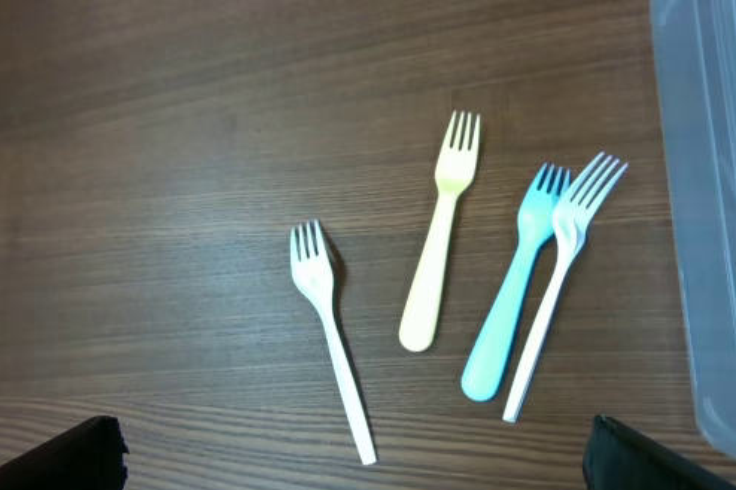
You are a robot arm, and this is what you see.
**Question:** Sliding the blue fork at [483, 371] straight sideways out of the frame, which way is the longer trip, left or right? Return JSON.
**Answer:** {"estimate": "left"}

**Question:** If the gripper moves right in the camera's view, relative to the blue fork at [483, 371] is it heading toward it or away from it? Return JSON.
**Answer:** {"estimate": "toward it"}

